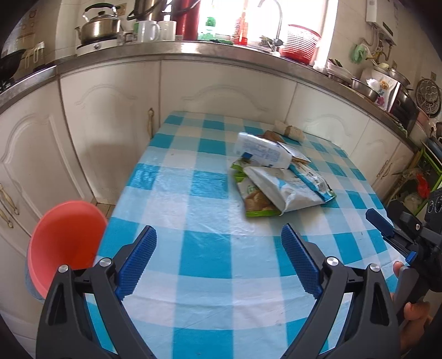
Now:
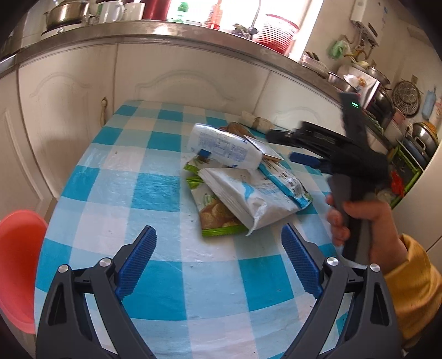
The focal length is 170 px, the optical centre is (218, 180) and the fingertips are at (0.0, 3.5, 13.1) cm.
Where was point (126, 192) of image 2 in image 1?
[185, 183]
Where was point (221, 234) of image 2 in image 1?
[261, 215]
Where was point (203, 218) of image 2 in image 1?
[247, 203]
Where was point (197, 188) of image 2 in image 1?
[242, 182]
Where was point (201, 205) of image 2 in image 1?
[245, 194]
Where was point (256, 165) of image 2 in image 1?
[287, 165]
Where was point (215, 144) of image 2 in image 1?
[255, 147]
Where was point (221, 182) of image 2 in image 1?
[260, 176]
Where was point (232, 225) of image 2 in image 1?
[269, 209]
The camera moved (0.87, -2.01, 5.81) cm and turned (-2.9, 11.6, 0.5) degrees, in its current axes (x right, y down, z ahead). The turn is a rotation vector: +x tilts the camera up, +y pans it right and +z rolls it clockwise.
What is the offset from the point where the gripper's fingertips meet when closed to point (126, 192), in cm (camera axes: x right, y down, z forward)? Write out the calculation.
Match in image 1: (185, 183)
Lens distortion: too large to triangulate
Depth ≈ 17.8 cm
Right of the camera ≈ -10.8 cm
Down from the camera ≈ 1.3 cm
From the fingertips = (right, down, depth) - fingertips = (-10.8, 1.3, 17.8) - (0.0, 3.5, 13.1) = (-10.8, -2.2, 4.7) cm
Between the fingers? no
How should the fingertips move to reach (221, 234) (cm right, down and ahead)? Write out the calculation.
Match in image 1: (261, 215)
Lens distortion: small
Without the rotation = (261, 215) rotated by (2.9, -11.6, -0.5) degrees = (226, 205)
Disparity in y = 205 - 234 = -29 px
Pixels from centre = 205 - 180 = 25 px
Depth = (focal length · move down - pixels from centre · move ahead) / disparity = (170 · (-2.01) - 25 · 5.81) / (-29) = (-341.7 - 145.25) / (-29) = -486.95 / (-29) = 16.8 cm
Right of the camera ≈ 0.4 cm
Down from the camera ≈ 5.5 cm
From the fingertips = (right, down, depth) - fingertips = (0.4, 5.5, 16.8) - (0.0, 3.5, 13.1) = (0.4, 2.0, 3.7) cm
Between the fingers? no
